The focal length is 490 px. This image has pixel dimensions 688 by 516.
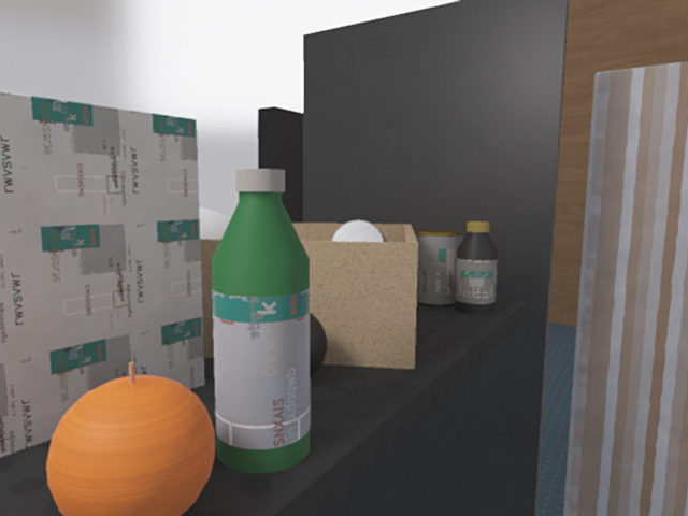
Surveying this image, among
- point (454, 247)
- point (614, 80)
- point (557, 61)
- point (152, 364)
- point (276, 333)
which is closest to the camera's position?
point (276, 333)

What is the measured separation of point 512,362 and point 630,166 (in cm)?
62.3

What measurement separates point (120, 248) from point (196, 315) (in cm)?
8.8

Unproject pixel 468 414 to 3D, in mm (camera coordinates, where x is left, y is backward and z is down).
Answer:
(-251, -1004, 318)

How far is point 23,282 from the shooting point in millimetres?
300

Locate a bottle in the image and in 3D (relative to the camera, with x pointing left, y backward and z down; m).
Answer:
[261, 331], at (0.047, -0.278, 0.042)

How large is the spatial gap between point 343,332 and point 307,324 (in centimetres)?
17.4

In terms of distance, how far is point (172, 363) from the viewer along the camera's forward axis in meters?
0.393

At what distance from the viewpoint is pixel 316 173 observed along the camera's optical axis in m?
1.133

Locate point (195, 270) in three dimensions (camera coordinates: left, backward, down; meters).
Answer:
(0.124, -0.403, 0.010)

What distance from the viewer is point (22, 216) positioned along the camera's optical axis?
0.297 meters

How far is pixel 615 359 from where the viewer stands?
1.274 metres

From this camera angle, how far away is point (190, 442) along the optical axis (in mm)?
226

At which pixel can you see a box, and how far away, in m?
(53,256), 0.313 m

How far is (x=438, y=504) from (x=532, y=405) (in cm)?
32.1

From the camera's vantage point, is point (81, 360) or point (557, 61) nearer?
point (81, 360)

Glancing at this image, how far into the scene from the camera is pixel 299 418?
29.9cm

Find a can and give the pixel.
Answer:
(436, 267)

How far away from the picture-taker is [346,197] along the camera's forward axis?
1098 mm

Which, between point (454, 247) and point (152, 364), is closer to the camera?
point (152, 364)
